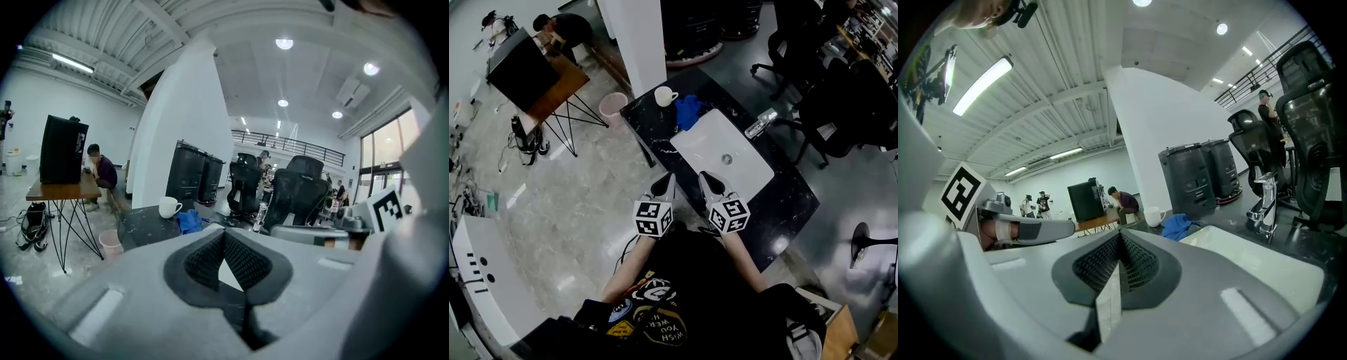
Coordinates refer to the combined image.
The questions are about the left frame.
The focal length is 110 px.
Query: With the mug at (x=167, y=207) as zero, what's the depth of the point at (x=225, y=122)?
[a] 2.84 meters
[b] 1.40 meters
[c] 5.77 meters
[d] 11.74 meters
Result: a
Query: From the camera, how far is the point at (x=199, y=127)?
[a] 3.31 meters
[b] 5.28 meters
[c] 2.08 meters
[d] 8.41 meters
Result: c
Query: camera to the point at (x=264, y=112) distance pls
[a] 8.84 meters
[b] 14.96 meters
[c] 5.23 meters
[d] 25.32 meters
Result: c
Query: From where this photo was taken, how far away is the point at (x=201, y=164)?
[a] 0.83 meters
[b] 0.44 meters
[c] 1.55 meters
[d] 2.90 meters
Result: c
Query: Range to the point at (x=143, y=243)?
[a] 0.07 meters
[b] 0.25 meters
[c] 0.04 meters
[d] 0.14 meters
Result: b
Query: How far is it from the point at (x=225, y=122) over to the point at (x=264, y=112)?
[a] 6.76 meters
[b] 3.57 meters
Result: b
Query: I'm wondering how far the point at (x=199, y=127) is from the mug at (x=167, y=207).
[a] 4.10 meters
[b] 2.06 meters
Result: b
Query: Please report the distance between the lens and the point at (x=223, y=111).
[a] 2.96 meters
[b] 1.97 meters
[c] 4.45 meters
Result: a
